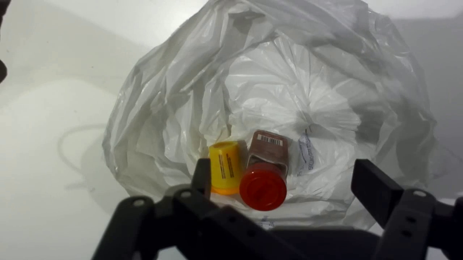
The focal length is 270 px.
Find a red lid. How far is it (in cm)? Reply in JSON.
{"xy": [262, 185], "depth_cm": 24.1}
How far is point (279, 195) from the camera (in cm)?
24.1
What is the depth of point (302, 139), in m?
0.324
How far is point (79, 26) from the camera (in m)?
0.333
